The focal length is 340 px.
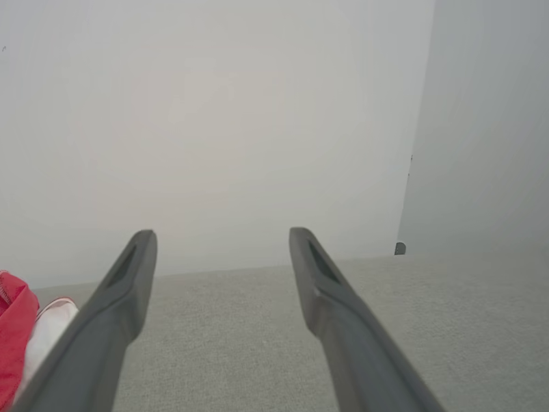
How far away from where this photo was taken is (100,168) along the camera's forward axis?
1.926ft

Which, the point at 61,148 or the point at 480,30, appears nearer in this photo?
the point at 61,148

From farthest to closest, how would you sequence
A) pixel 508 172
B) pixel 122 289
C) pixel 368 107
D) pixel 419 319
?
pixel 508 172
pixel 368 107
pixel 419 319
pixel 122 289

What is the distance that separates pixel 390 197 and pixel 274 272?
0.41m

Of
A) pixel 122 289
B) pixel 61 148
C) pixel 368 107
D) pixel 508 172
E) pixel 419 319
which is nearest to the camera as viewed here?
pixel 122 289

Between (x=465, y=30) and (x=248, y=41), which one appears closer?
(x=248, y=41)

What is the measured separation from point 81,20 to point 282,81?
362 mm

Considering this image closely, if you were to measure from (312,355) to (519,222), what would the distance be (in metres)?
0.93

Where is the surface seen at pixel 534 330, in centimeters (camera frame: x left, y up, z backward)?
(-28.3, -13.6, -39.3)

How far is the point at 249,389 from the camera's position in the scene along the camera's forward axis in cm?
29.2

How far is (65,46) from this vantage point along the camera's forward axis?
508 millimetres

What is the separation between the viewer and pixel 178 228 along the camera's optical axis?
2.200ft

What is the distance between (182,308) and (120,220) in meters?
0.32

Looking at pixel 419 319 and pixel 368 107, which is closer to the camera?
pixel 419 319

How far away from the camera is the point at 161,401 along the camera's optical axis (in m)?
0.27

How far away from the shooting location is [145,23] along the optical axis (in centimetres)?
53.5

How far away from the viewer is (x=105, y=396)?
0.200ft

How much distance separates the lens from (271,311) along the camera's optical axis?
0.40 m

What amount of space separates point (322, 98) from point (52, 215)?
57.1 cm

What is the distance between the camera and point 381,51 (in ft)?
2.19

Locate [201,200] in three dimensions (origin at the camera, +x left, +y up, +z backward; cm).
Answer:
(14.8, 1.3, -66.4)

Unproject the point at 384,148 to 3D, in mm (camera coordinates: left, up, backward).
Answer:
(-229, 121, -742)
